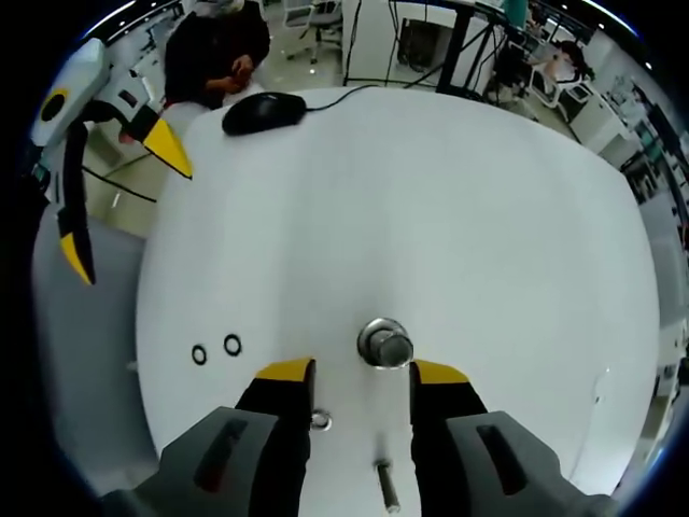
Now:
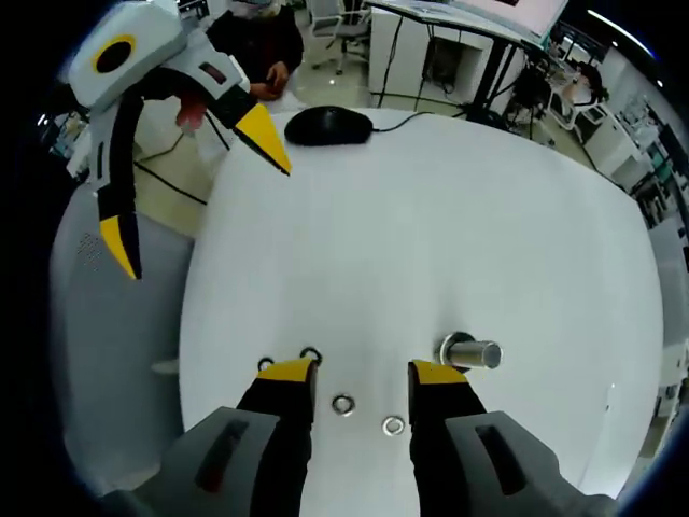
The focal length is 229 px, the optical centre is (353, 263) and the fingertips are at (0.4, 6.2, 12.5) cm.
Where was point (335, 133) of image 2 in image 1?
[269, 118]
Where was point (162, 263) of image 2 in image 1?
[119, 264]
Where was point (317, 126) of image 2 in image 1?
[251, 114]
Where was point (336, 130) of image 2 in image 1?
[270, 115]
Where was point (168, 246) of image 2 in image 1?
[122, 248]
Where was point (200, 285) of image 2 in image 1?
[153, 285]
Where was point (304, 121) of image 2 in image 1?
[239, 111]
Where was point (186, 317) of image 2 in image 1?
[141, 316]
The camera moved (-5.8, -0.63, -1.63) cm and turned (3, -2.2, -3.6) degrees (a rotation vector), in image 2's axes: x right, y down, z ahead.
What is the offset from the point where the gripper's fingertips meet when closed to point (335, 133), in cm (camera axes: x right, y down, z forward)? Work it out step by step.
In image 1: (269, 118)
Lens distortion: too large to triangulate
Depth ≈ 24.1 cm
Right of the camera ≈ -2.1 cm
Down from the camera ≈ -15.6 cm
From the fingertips = (right, down, depth) − fingertips = (-2.1, -15.6, 24.1) − (0.4, 6.2, 12.5) = (-2.5, -21.8, 11.6) cm
Is that point where the fingertips would close? no
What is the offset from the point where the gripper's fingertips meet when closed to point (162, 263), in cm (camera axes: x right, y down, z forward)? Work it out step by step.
In image 1: (119, 264)
Lens distortion: too large to triangulate
Depth ≈ 18.4 cm
Right of the camera ≈ -20.8 cm
Down from the camera ≈ 0.0 cm
From the fingertips = (right, down, depth) − fingertips = (-20.8, 0.0, 18.4) − (0.4, 6.2, 12.5) = (-21.2, -6.2, 5.9) cm
Is that point where the fingertips would close? no
